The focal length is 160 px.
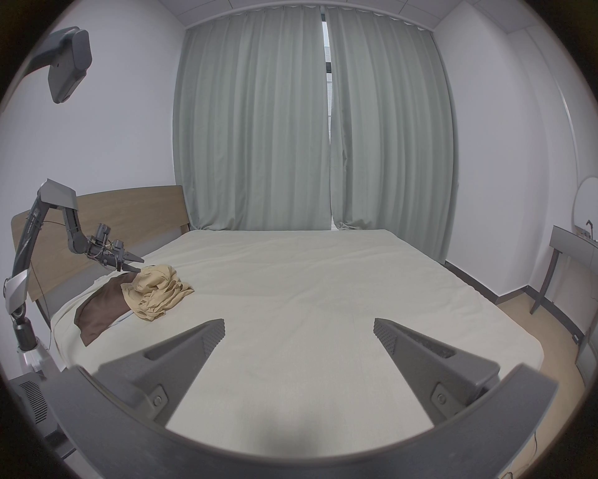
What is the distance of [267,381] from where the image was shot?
0.886ft

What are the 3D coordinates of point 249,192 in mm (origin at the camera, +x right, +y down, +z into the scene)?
(-449, -430, 1409)

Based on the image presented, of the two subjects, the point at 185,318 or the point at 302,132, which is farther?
the point at 302,132

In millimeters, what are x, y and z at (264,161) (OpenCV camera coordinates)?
(-300, -687, 1315)

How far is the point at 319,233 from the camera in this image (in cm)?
133.9

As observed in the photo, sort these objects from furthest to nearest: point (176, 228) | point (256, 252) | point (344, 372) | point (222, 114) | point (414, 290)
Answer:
1. point (176, 228)
2. point (222, 114)
3. point (256, 252)
4. point (414, 290)
5. point (344, 372)

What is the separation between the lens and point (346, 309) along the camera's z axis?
0.479 m

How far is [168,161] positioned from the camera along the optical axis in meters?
1.220

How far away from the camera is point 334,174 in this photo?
1314mm

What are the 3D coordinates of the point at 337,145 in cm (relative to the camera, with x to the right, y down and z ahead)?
(32.4, -79.2, 122.1)

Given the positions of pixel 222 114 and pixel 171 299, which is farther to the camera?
pixel 222 114

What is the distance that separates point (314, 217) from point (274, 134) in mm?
805

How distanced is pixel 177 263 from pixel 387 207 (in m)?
1.692

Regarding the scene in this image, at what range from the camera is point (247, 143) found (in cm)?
127.3

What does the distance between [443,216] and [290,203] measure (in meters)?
1.566

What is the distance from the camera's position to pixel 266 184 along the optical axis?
138.6 centimetres

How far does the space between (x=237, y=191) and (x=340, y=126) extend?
3.505 ft

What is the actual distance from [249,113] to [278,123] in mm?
291

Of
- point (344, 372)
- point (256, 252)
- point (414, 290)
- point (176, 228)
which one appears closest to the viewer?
point (344, 372)

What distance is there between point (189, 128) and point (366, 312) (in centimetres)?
195.8

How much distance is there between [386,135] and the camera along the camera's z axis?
116.9 centimetres

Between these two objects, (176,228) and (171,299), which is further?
(176,228)

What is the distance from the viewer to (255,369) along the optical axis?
11.69 inches
